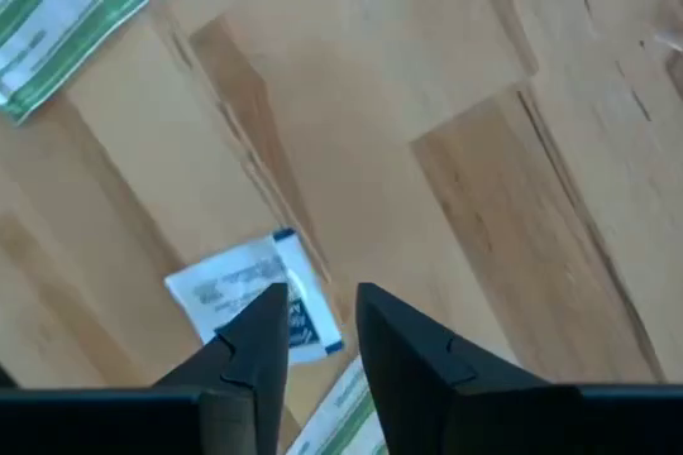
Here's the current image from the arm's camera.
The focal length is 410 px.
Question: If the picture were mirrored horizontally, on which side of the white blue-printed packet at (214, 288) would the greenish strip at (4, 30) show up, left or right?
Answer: Right.

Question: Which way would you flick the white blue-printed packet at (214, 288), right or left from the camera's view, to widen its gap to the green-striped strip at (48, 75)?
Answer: Right.

